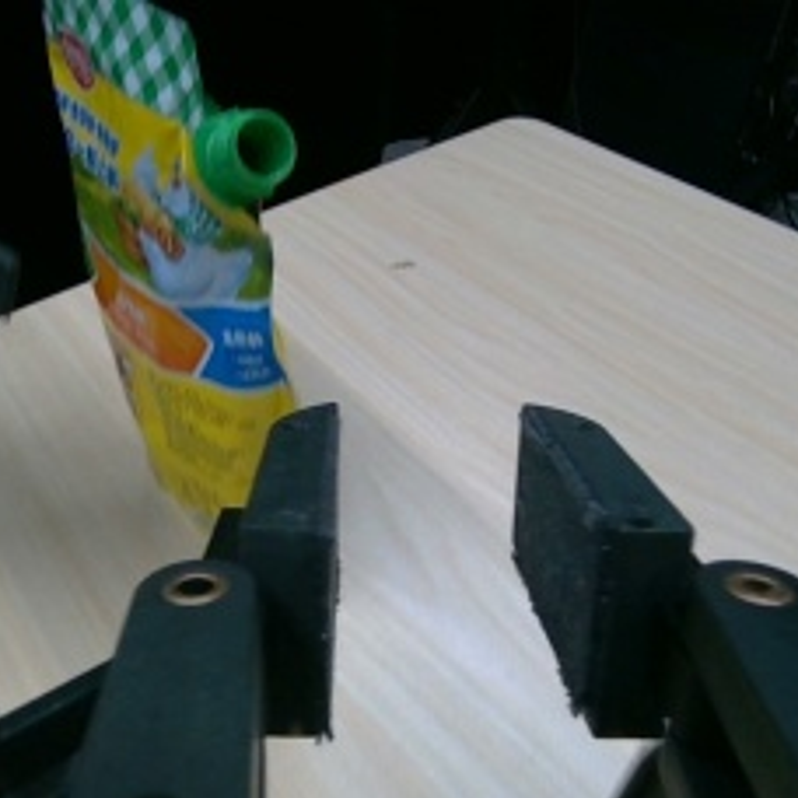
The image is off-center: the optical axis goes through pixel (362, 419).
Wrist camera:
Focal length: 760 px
Give the 3D coordinates of the yellow snack pouch relative to the camera origin, in cm, with the axis convention x right, y down, z forward.
[-4.8, -6.6, 19.9]
